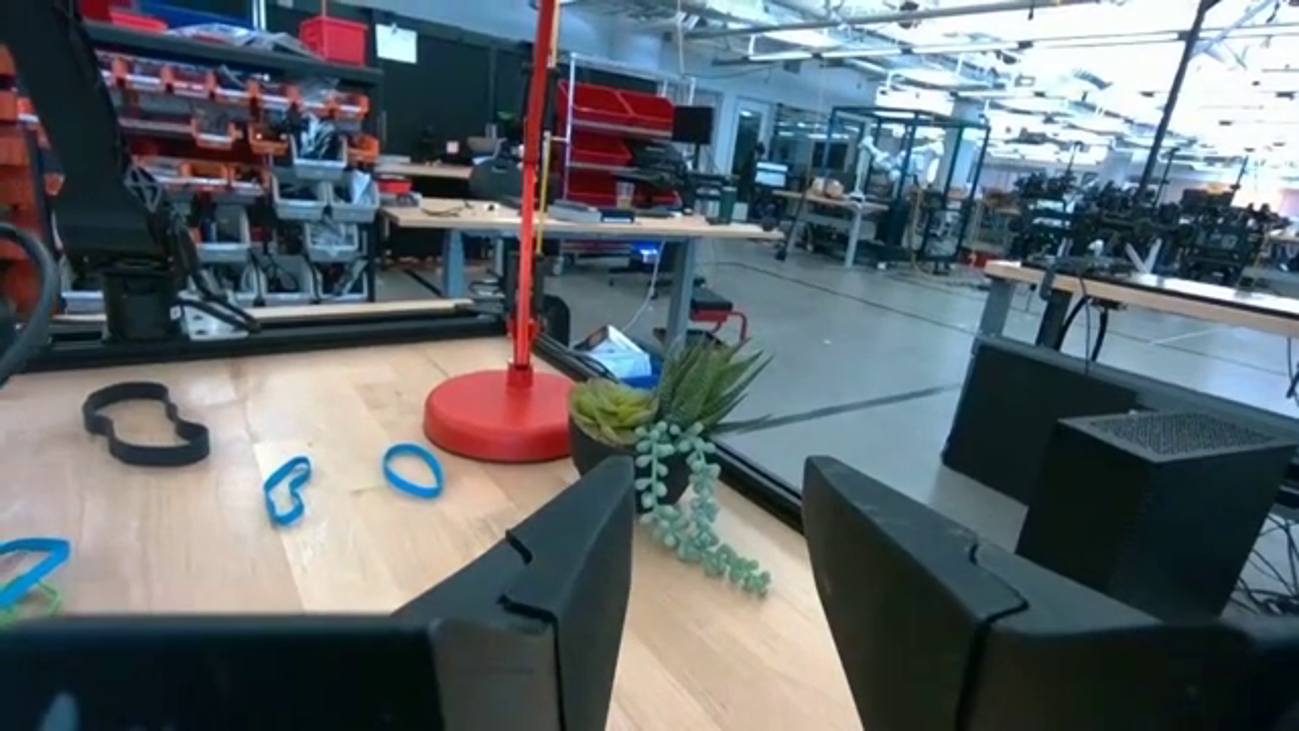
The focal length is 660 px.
Looking through the camera, the plant at pixel [611, 407] is about 18 inches away.
A grasp on the plant at pixel [611, 407] requires a jaw opening of about 2 inches.
